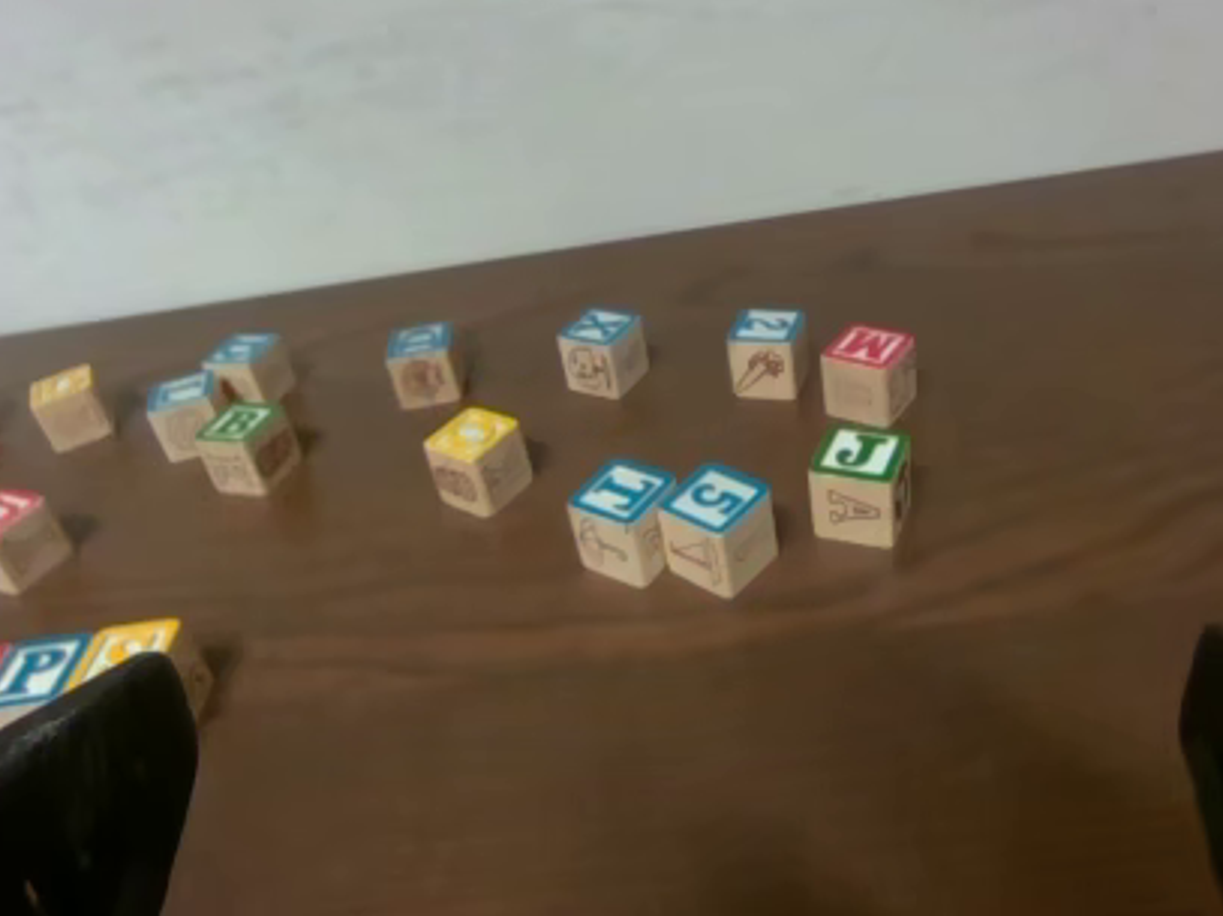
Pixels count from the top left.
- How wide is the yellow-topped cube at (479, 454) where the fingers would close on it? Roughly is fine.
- Approximately 39 mm.
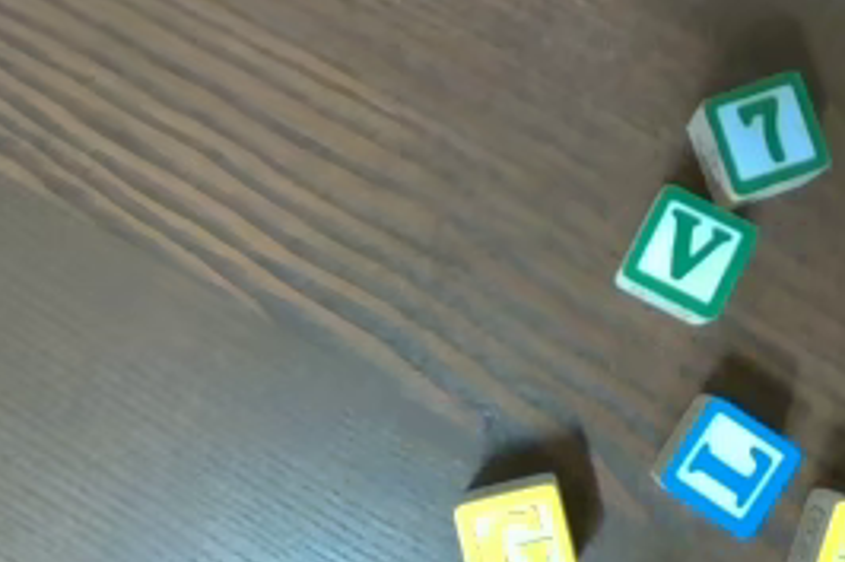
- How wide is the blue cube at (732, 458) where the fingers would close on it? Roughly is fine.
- Approximately 35 mm.
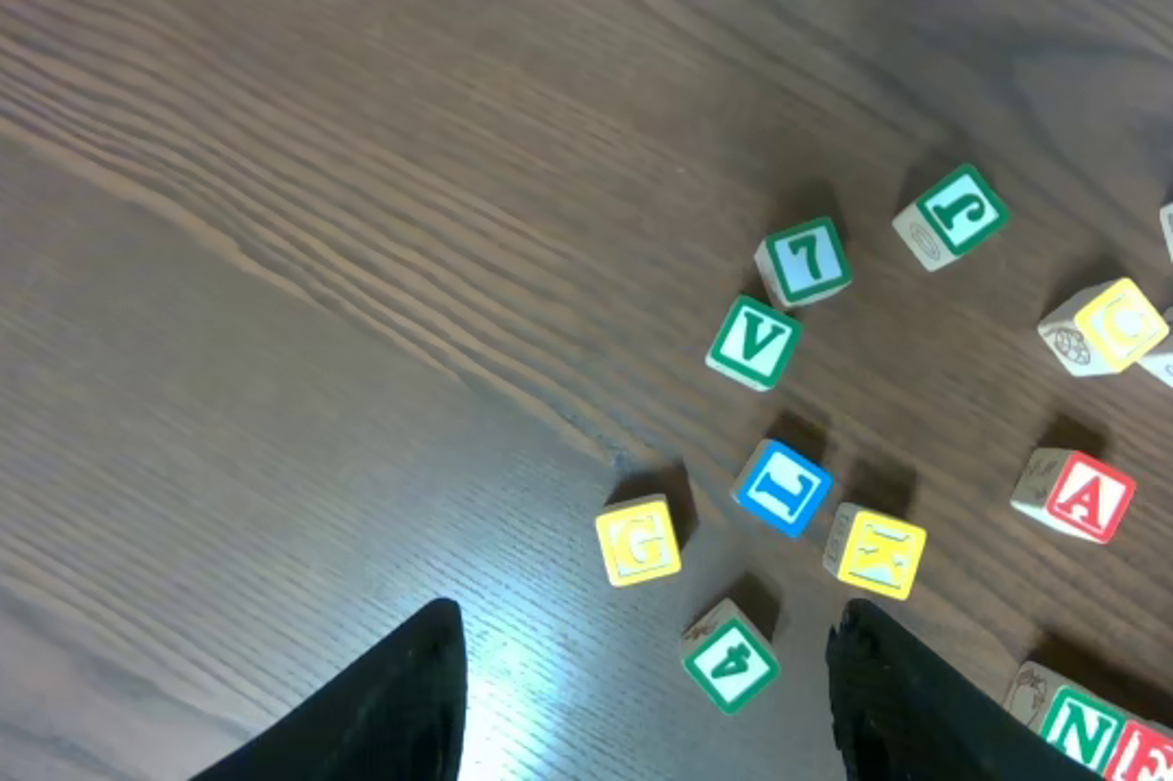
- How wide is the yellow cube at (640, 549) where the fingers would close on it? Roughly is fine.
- Approximately 30 mm.
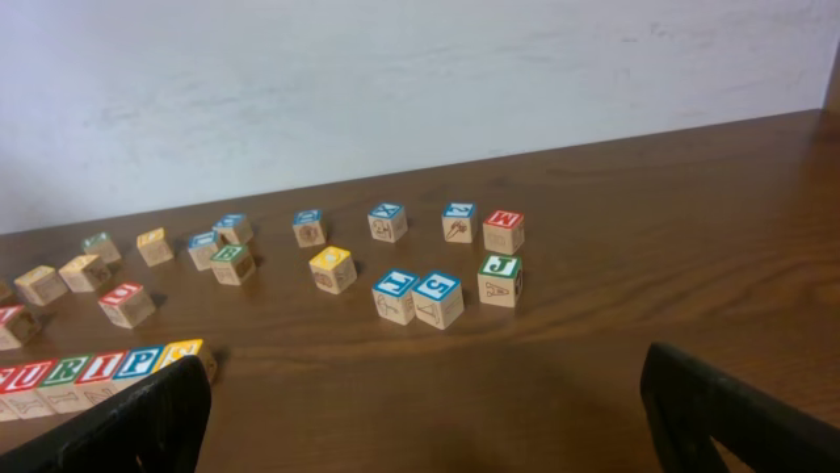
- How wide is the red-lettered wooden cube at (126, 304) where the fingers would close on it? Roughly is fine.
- Approximately 39 mm.
